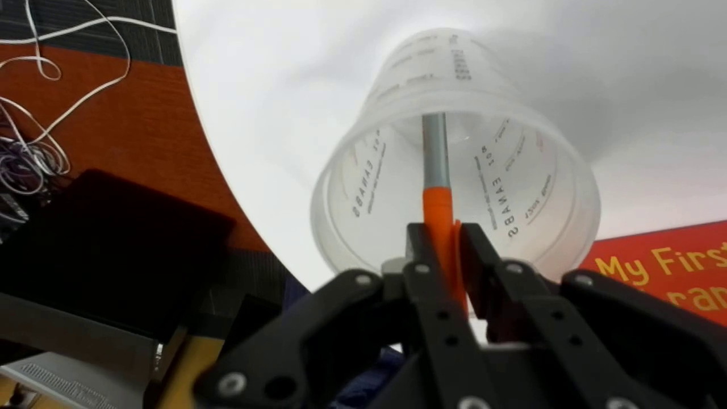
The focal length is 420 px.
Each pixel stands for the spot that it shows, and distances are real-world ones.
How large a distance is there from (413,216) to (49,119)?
4.128 ft

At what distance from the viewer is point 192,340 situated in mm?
1572

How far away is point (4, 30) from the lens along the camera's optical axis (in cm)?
97.0

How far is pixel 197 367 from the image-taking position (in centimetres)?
150.1

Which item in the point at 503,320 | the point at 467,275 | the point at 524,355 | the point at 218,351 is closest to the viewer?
the point at 524,355

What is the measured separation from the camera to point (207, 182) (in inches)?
46.47

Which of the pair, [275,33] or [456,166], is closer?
[275,33]

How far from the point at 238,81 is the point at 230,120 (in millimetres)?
27

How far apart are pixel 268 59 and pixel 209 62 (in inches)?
1.36

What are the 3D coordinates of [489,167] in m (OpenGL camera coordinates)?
(0.064, 0.020, -0.220)

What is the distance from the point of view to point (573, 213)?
0.151m

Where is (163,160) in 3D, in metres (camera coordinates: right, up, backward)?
(-0.559, 0.124, -1.144)

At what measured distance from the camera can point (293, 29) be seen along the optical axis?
0.717 feet

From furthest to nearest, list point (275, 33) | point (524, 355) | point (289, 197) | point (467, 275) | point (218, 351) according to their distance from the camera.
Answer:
1. point (218, 351)
2. point (289, 197)
3. point (275, 33)
4. point (467, 275)
5. point (524, 355)

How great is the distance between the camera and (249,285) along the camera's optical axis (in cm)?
150.4

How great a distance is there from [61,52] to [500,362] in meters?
1.228

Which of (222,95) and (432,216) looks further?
(222,95)

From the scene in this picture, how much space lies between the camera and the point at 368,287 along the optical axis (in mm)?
116

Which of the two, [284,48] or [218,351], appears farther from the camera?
[218,351]

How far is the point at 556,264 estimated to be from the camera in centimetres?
15.3

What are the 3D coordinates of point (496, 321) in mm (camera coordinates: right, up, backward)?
(39, -35, -126)

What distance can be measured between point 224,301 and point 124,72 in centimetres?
90.5

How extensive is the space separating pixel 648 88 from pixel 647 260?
4.23 inches
